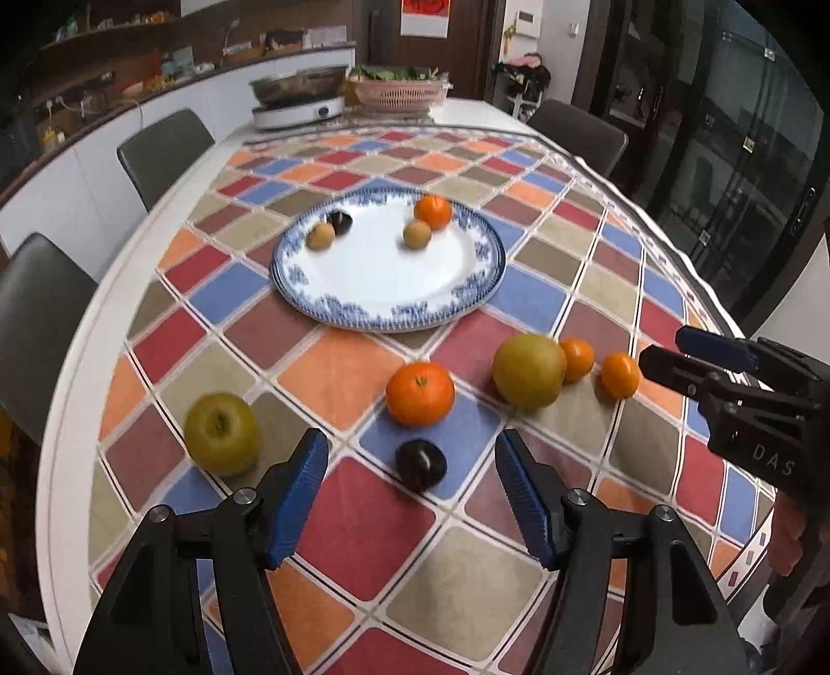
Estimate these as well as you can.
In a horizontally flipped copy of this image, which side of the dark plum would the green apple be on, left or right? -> Right
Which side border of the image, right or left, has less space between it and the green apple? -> Left
